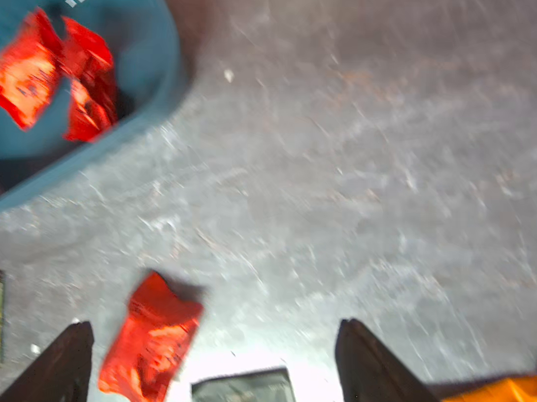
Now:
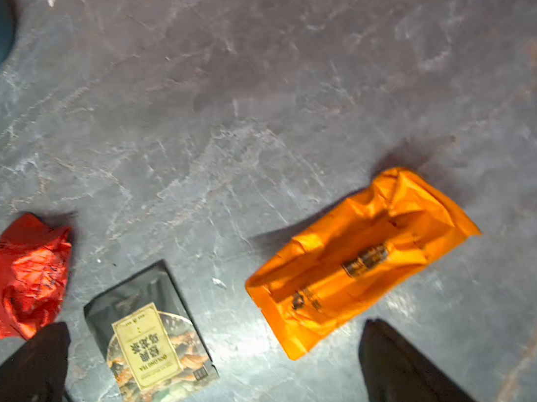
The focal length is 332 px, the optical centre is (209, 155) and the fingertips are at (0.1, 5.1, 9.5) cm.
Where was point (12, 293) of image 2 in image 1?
[140, 362]
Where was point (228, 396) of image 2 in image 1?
out of view
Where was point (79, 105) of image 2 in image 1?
[233, 185]
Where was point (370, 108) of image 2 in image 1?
out of view
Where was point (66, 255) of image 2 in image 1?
[192, 332]
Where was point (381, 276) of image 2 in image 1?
out of view
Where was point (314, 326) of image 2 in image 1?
out of view
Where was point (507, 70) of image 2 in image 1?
out of view
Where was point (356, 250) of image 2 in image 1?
out of view
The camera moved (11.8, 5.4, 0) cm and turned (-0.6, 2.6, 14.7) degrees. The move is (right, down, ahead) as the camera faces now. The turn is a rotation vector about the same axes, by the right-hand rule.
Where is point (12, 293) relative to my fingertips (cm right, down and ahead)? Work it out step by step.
Same point in image 1: (140, 362)
Lens distortion: small
With the camera's turn undone = (140, 362) rotated by (0.6, -2.6, -14.7) degrees = (179, 371)
Disparity in x = 179 - 12 = 167 px
Pixels from centre = 179 - 209 = -30 px
Depth = (focal length × move right - pixels from centre × move ahead) / disparity = (332 × 11.8 - (-30) × 0) / 167 = (3917.6 - 0) / 167 = 3917.6 / 167 = 23.5 cm
Right of the camera ≈ -14.0 cm
Down from the camera ≈ 9.2 cm
From the fingertips = (right, down, depth) - fingertips = (-14.0, 9.2, 23.5) - (0.1, 5.1, 9.5) = (-14.1, 4.1, 14.0) cm
Would the fingertips close on that exact spot? no
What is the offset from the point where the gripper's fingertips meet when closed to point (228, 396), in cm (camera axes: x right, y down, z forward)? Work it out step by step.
Same point in image 1: out of view, so can't triangulate
Depth by eye ≈ 24.3 cm
Right of the camera ≈ 1.4 cm
Down from the camera ≈ 16.5 cm
From the fingertips = (right, down, depth) - fingertips = (1.4, 16.5, 24.3) - (0.1, 5.1, 9.5) = (1.3, 11.4, 14.8) cm
Would the fingertips close on that exact spot? no
